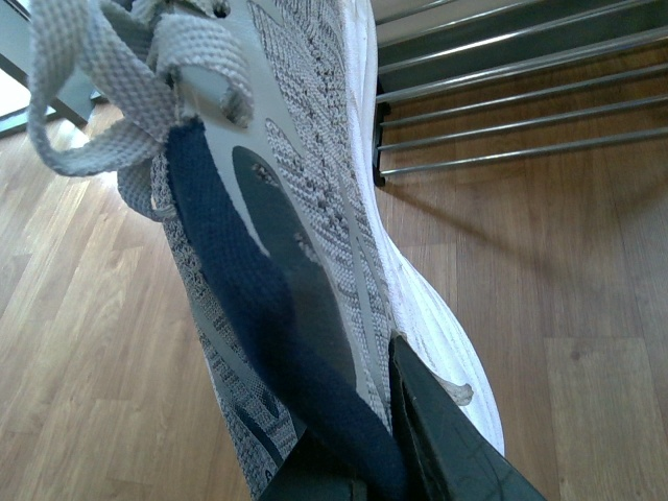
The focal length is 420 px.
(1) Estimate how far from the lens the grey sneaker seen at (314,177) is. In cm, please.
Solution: Close to 8.4 cm.
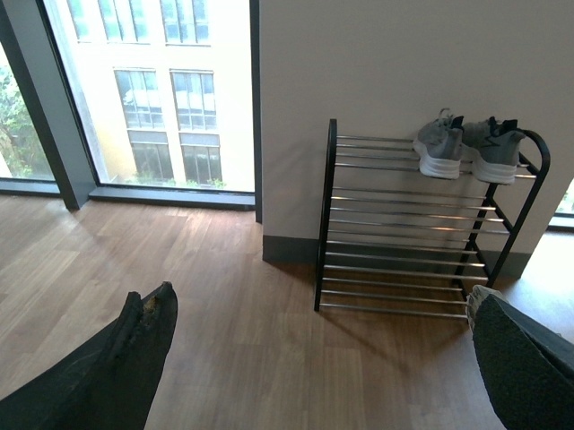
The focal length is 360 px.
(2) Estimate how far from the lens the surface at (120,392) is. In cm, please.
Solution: Close to 7.3 cm.
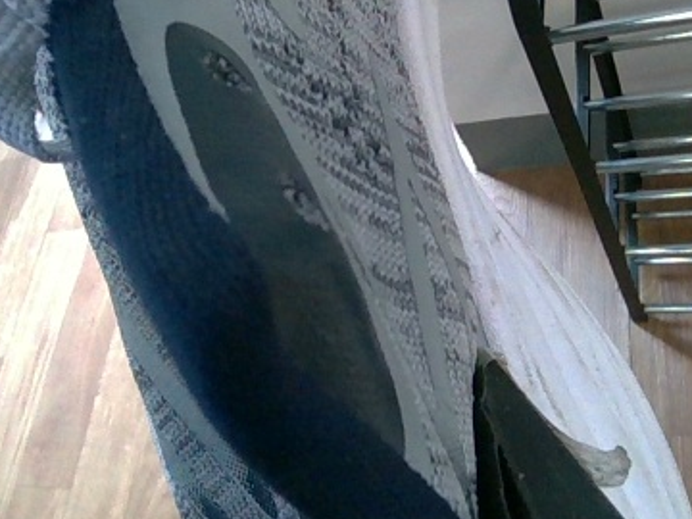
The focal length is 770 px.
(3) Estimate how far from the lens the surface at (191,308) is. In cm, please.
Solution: Close to 6.5 cm.
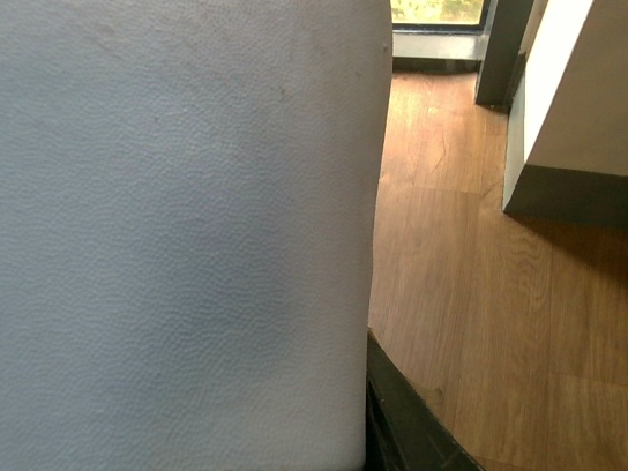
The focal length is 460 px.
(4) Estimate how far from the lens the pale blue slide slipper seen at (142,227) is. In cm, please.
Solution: Close to 6.0 cm.
